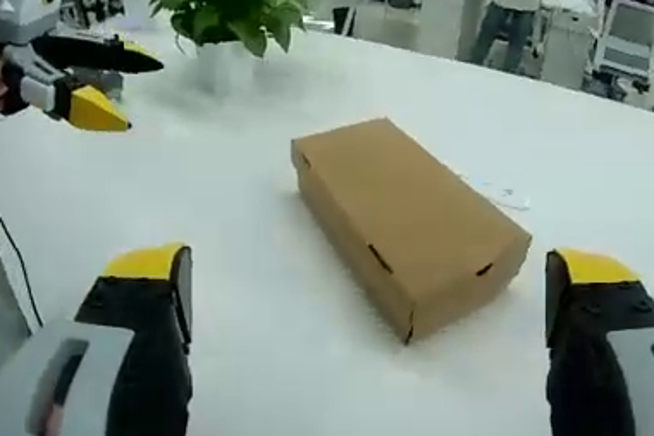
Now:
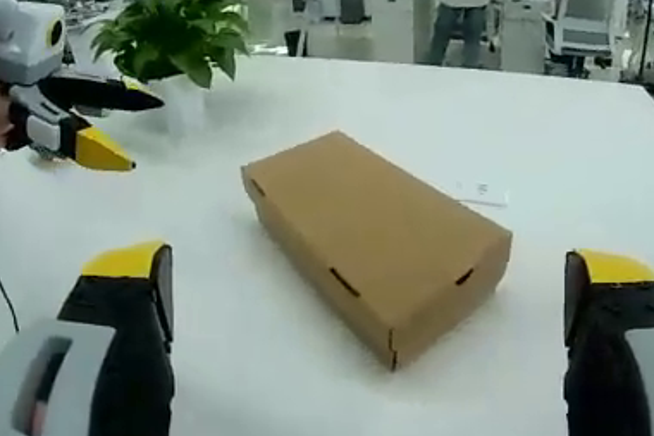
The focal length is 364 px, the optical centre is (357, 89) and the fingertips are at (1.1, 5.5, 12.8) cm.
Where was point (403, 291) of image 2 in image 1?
[431, 273]
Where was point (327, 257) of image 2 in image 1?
[367, 235]
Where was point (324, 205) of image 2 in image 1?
[368, 187]
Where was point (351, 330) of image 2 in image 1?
[374, 304]
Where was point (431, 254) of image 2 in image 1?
[457, 243]
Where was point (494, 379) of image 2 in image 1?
[492, 368]
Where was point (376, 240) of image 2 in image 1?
[412, 225]
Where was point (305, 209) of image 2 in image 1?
[350, 188]
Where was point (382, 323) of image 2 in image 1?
[409, 299]
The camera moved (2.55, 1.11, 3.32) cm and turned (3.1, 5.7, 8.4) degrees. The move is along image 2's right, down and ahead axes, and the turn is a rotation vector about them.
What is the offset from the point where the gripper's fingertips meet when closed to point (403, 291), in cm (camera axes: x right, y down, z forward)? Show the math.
In image 1: (431, 273)
Lens distortion: too large to triangulate
Depth ≈ 25.6 cm
Right of the camera ≈ 3.6 cm
Down from the camera ≈ 16.0 cm
From the fingertips = (right, down, depth) - fingertips = (3.6, 16.0, 25.6) - (1.1, 5.5, 12.8) = (2.5, 10.5, 12.8) cm
If I closed now, would that point be between the fingertips? no
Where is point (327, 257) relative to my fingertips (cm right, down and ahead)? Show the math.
In image 1: (367, 235)
Lens distortion: too large to triangulate
Depth ≈ 29.7 cm
Right of the camera ≈ -2.7 cm
Down from the camera ≈ 14.9 cm
From the fingertips = (right, down, depth) - fingertips = (-2.7, 14.9, 29.7) - (1.1, 5.5, 12.8) = (-3.8, 9.4, 16.9) cm
If I closed now, would that point be between the fingertips? no
